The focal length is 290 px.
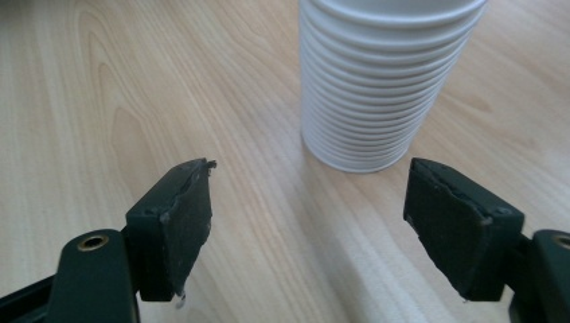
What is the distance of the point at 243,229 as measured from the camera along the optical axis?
0.550ft

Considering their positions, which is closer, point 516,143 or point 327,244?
point 327,244

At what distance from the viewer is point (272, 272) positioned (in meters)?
0.15

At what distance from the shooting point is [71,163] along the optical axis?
19.9 centimetres

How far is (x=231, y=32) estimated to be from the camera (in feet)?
0.84

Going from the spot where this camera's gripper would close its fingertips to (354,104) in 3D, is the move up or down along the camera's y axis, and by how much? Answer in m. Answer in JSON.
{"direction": "up", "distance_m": 0.032}

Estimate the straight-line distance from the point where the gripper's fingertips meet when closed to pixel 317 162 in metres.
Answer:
0.08

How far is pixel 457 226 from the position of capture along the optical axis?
0.07 metres

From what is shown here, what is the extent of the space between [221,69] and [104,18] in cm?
14.7

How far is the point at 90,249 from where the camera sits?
0.06 meters

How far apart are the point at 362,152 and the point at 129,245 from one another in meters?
0.12

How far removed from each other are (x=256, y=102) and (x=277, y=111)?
0.02 m

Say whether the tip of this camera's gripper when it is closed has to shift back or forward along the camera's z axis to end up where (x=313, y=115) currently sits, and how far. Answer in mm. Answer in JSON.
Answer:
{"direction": "forward", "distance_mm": 46}

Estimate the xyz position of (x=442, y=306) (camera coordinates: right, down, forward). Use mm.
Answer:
(77, 71, 141)

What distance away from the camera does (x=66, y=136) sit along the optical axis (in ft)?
0.69

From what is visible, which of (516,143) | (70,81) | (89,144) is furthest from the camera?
(70,81)

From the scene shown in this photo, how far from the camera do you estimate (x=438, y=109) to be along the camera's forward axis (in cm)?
20.1

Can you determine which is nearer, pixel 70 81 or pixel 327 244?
pixel 327 244

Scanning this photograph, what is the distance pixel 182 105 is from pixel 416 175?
17.9cm

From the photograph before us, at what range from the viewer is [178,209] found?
73 millimetres

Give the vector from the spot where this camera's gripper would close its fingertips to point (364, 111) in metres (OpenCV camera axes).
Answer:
(0.027, -0.029, 0.019)

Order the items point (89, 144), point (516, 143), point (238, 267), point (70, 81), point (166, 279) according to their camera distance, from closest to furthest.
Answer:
point (166, 279) < point (238, 267) < point (516, 143) < point (89, 144) < point (70, 81)

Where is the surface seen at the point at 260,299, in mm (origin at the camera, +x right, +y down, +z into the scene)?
(-12, 70, 149)

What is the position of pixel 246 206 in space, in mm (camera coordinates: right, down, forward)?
(-22, 27, 174)

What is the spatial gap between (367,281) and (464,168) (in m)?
0.09

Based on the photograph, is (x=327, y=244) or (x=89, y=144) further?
(x=89, y=144)

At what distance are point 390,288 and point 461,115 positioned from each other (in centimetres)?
12.7
